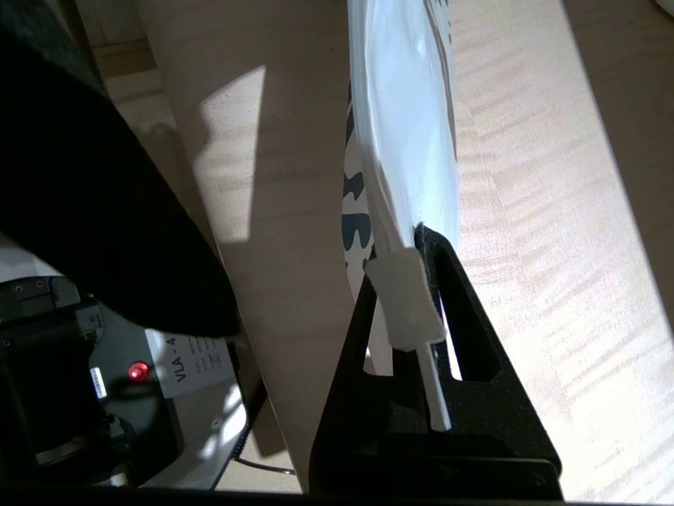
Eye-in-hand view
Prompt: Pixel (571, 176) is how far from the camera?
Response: Close to 23.2 cm.

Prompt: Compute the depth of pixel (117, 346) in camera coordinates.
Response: Somewhere near 64.7 cm.

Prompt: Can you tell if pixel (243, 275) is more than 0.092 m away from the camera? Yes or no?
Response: yes

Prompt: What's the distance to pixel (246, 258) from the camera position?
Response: About 20.0 cm.

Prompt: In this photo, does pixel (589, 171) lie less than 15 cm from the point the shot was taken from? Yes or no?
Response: no

